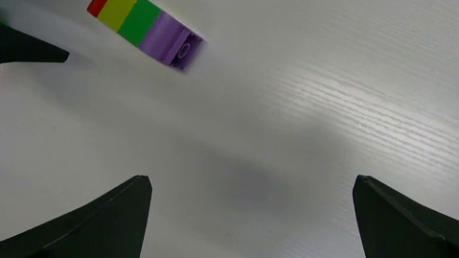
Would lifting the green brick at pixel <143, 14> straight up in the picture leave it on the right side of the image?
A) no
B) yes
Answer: A
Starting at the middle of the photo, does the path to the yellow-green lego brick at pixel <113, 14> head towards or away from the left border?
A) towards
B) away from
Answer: A
